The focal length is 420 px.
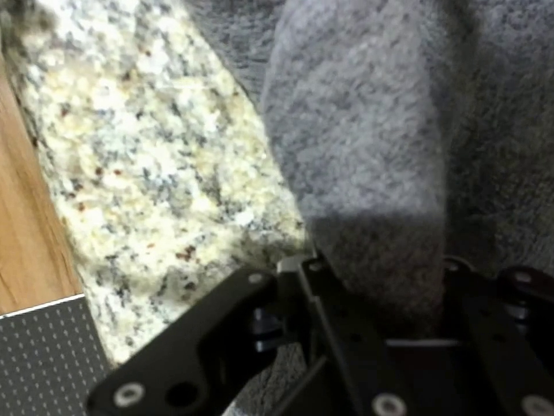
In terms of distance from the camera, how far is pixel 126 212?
162 mm

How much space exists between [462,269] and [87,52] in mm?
143

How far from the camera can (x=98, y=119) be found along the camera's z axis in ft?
0.504

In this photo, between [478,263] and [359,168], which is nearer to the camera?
[359,168]

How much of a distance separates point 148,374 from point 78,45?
11.7cm

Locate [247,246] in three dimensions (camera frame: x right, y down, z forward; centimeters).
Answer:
(-1.2, 1.6, 17.2)

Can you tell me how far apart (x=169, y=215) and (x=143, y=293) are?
0.033 meters

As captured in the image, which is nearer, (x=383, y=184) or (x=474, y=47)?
(x=383, y=184)

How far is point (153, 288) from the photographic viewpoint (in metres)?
0.169

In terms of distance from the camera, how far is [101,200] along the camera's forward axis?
0.159m

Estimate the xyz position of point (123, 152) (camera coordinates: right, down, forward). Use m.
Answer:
(-0.057, -0.021, 0.157)

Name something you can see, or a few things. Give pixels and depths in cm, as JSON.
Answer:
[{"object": "speckled granite counter", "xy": [158, 151], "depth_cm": 15.9}, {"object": "grey towel", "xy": [359, 126], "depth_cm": 10.7}]

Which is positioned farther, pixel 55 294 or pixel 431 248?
pixel 55 294

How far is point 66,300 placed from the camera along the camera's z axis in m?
1.042

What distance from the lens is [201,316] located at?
0.103m

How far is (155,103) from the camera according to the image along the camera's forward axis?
0.512 feet

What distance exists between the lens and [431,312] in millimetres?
114

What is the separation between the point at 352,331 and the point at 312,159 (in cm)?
4.7
